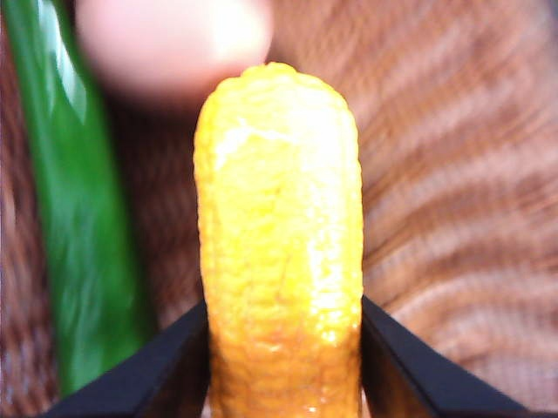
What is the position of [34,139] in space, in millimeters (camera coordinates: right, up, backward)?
(-81, 23, -129)

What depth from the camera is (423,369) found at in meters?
0.08

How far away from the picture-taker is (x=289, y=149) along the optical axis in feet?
0.29

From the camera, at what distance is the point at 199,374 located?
0.10m

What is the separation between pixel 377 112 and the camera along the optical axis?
0.527 feet

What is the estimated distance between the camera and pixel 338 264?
3.64 inches

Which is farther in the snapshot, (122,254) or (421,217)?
(421,217)

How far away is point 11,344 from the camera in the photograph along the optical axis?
127 millimetres

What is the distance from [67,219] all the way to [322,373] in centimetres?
9.6

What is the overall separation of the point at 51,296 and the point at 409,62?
0.498ft

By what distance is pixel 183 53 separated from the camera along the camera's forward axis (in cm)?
12.7

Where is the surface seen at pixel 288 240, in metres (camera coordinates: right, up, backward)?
(0.001, -0.007, -0.089)

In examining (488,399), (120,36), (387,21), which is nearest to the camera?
(488,399)

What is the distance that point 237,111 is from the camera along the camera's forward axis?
92 mm

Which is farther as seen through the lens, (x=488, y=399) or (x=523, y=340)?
(x=523, y=340)

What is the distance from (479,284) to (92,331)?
14.3 cm

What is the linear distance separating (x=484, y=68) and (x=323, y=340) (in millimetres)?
115

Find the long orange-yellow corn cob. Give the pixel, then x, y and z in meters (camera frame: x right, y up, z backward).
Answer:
(279, 252), at (-0.001, -0.010, -0.089)
